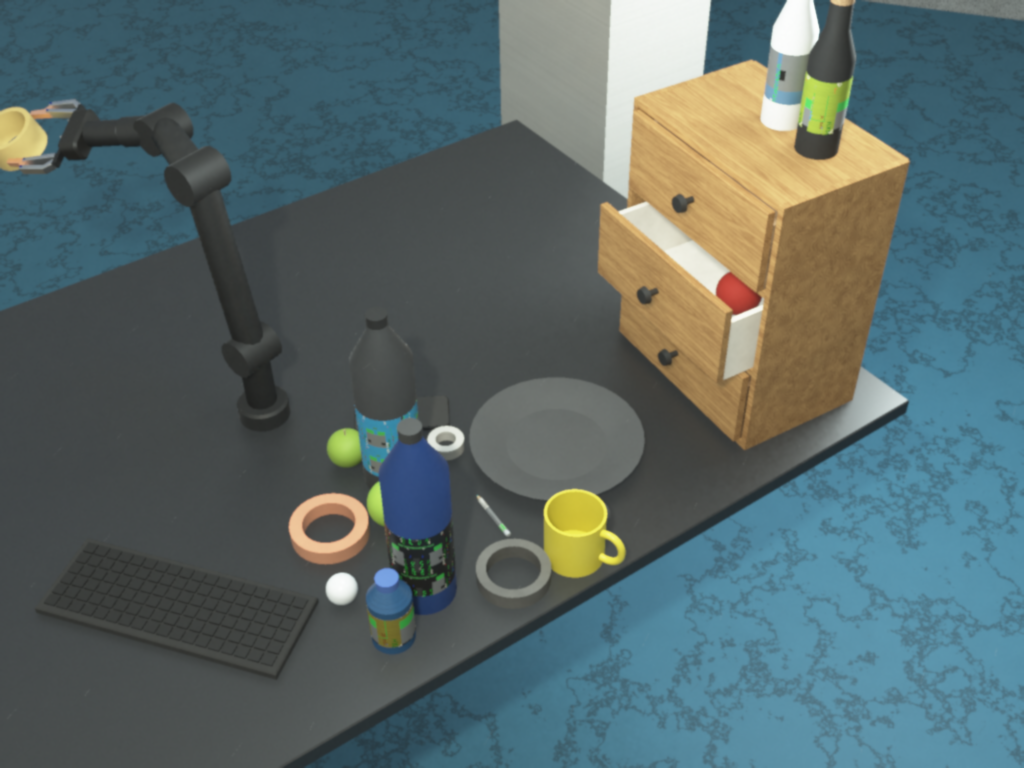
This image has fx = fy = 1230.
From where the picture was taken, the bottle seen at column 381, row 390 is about 5.5 ft away.
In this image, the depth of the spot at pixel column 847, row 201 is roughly 5.4 ft.
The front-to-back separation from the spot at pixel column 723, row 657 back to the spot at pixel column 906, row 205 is 3.9 ft.
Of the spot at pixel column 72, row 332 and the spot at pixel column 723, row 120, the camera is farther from the spot at pixel column 72, row 332.
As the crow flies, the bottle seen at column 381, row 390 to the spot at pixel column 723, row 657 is 3.8 ft.
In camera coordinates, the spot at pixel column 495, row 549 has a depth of 5.6 ft.
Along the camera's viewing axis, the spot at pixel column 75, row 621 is 5.4 ft out.
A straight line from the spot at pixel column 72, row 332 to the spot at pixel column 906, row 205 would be 8.3 ft long.
